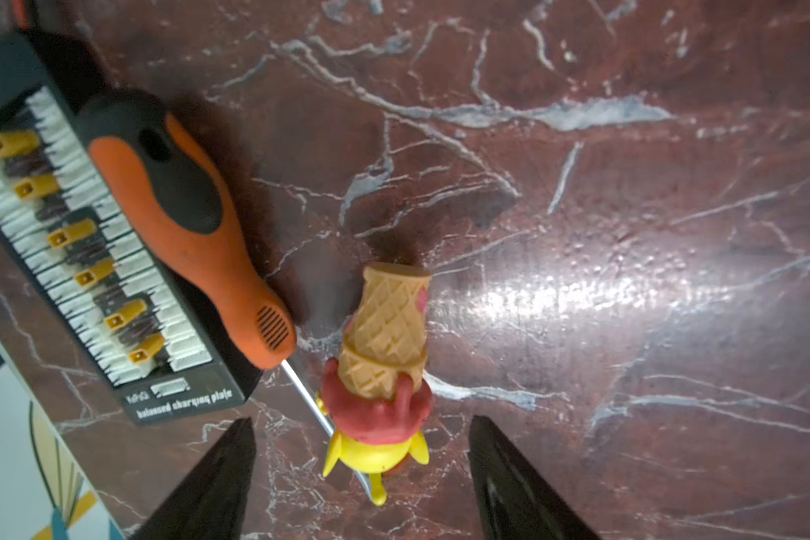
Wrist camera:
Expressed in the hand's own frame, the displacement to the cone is 0.3 inches right, 0.7 inches up and 0.8 inches forward.
